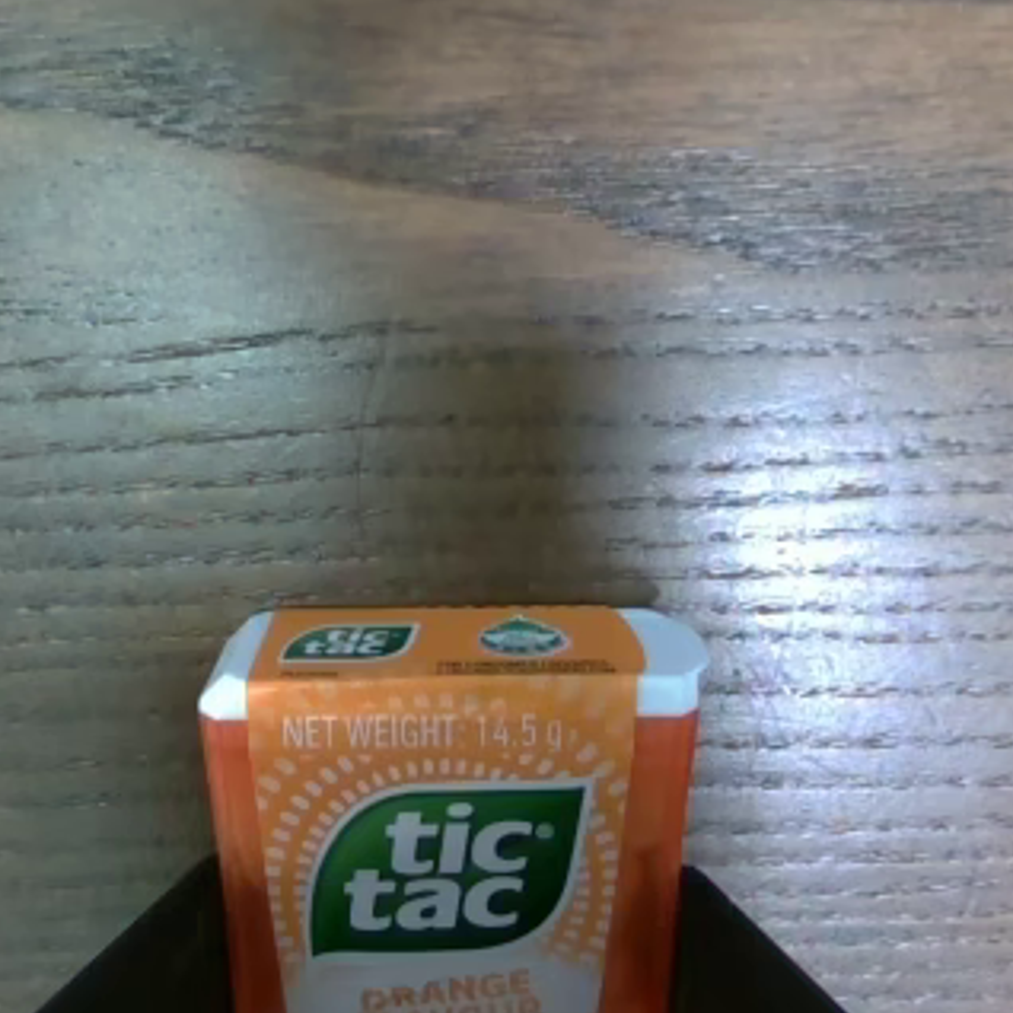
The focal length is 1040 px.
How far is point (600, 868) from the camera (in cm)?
7.9
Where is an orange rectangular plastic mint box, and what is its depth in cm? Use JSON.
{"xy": [447, 747], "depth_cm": 7.6}
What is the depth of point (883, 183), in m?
0.08
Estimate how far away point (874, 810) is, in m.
0.09
